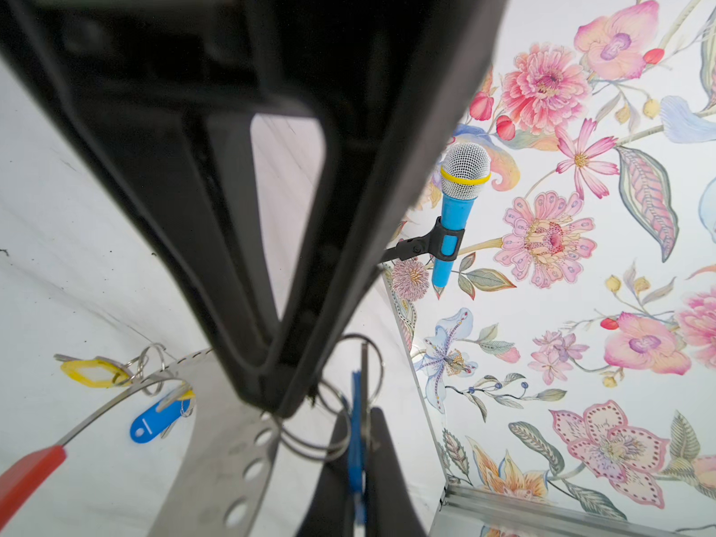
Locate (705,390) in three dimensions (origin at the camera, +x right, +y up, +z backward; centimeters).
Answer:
(49.8, -16.3, -44.2)

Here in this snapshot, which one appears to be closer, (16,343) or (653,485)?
(16,343)

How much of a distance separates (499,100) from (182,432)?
0.593 m

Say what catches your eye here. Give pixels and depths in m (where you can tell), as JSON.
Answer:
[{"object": "hoop", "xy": [349, 436]}, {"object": "blue oblong tag", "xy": [154, 421], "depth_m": 0.267}, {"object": "yellow oblong tag", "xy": [89, 372], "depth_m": 0.240}]

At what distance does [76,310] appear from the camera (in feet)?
0.783

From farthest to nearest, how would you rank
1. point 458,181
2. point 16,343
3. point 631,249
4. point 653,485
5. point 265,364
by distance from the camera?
point 653,485, point 631,249, point 458,181, point 16,343, point 265,364

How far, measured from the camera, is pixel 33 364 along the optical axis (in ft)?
0.711

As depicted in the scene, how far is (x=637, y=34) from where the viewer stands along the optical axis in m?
0.380

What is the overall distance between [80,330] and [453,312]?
22.29 inches

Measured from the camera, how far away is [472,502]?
2.207ft

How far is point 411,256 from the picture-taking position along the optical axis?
40.2cm

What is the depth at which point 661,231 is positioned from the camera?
422 mm

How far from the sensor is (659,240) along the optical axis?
0.426 meters

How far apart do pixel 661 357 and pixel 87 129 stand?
0.663 metres

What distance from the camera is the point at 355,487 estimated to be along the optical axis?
0.068m

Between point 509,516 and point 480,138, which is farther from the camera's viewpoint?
point 509,516

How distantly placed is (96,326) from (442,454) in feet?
2.255

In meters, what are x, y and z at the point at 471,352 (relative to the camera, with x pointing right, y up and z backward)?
(0.232, -0.159, -0.623)
